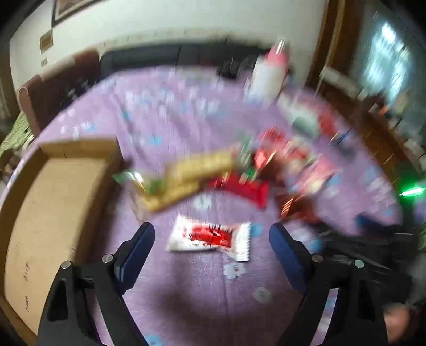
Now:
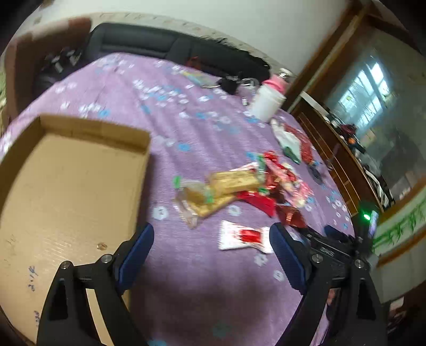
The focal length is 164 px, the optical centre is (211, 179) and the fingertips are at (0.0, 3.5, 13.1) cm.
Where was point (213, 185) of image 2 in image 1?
[169, 173]
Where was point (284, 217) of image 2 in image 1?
[282, 207]
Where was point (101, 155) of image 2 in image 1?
[81, 168]
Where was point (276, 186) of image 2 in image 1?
[269, 167]
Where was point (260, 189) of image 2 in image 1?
[245, 173]
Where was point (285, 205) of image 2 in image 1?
[286, 192]
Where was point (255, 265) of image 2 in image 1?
[223, 278]
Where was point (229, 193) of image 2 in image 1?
[192, 181]
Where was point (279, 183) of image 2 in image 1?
[277, 163]
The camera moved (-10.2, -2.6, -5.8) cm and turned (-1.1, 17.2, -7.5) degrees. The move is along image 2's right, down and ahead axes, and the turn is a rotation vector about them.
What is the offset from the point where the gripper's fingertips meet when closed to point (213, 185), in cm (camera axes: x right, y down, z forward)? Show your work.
In image 1: (169, 173)
Lens distortion: small
With the camera's turn undone = (169, 173) rotated by (1.1, -17.2, 7.5) degrees = (112, 159)
Disparity in x = 112 − 213 = -101 px
Pixels from centre = 112 − 211 = -99 px
Depth = (focal length × move right − pixels from centre × move ahead) / disparity = (164 × (-10.2) − (-99) × (-5.8)) / (-101) = (-1672.8 − 574.2) / (-101) = -2247 / (-101) = 22.2 cm
Right of the camera = (x − centre x) × depth / focal length = (213 − 211) × 22.2 / 164 = 0.3 cm
Down from the camera = (y − centre y) × depth / focal length = (185 − 179) × 22.2 / 164 = 0.8 cm
Offset = (right, down, depth) − fingertips = (0.3, 0.8, 22.2) − (0.0, 3.5, 13.1) = (0.3, -2.7, 9.1) cm
Would closing now pinch that exact spot? no
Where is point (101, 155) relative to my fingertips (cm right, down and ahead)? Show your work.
In image 1: (81, 168)
Lens distortion: too large to triangulate
Depth by eye ≈ 18.7 cm
Right of the camera ≈ -15.2 cm
Down from the camera ≈ -3.3 cm
Offset = (right, down, depth) − fingertips = (-15.2, -3.3, 18.7) − (0.0, 3.5, 13.1) = (-15.2, -6.8, 5.6) cm
Would closing now pinch that exact spot? no
